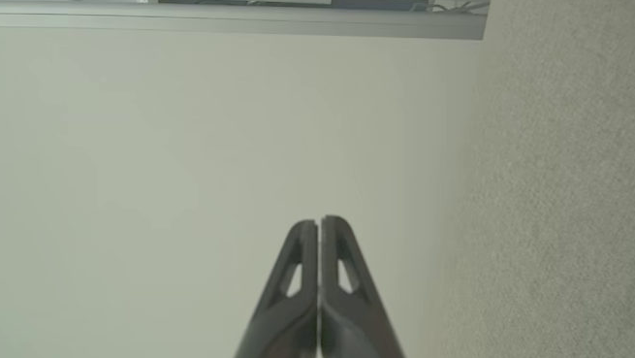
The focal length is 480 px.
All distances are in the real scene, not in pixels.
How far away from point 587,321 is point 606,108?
0.098 m

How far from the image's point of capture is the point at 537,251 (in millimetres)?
272

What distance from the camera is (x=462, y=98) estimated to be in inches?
29.19

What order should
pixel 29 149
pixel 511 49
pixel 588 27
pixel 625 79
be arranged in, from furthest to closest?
1. pixel 29 149
2. pixel 511 49
3. pixel 588 27
4. pixel 625 79

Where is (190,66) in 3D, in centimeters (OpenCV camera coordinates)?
(-19.2, -16.9, 72.5)

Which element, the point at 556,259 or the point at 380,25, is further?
the point at 380,25

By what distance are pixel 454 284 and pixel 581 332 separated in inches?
8.45

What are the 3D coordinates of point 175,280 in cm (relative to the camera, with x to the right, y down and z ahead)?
(-27.4, 19.6, 91.5)

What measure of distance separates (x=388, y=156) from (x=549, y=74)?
0.524 meters

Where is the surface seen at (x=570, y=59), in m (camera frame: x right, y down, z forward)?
(0.130, -0.062, 0.248)

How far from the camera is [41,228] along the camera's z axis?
0.855m

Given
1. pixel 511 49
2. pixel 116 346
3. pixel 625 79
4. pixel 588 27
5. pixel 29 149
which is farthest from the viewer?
pixel 116 346

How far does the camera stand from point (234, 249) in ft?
2.894

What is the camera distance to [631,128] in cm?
19.7

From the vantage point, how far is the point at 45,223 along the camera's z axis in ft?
2.792

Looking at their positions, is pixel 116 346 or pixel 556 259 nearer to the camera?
pixel 556 259

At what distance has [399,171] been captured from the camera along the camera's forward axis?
80.7cm

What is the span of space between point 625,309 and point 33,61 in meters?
0.793

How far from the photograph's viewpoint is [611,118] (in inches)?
8.33

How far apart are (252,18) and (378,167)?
30.8 centimetres

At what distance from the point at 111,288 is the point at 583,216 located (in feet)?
2.930

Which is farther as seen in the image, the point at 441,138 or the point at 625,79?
the point at 441,138

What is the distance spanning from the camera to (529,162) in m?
0.289
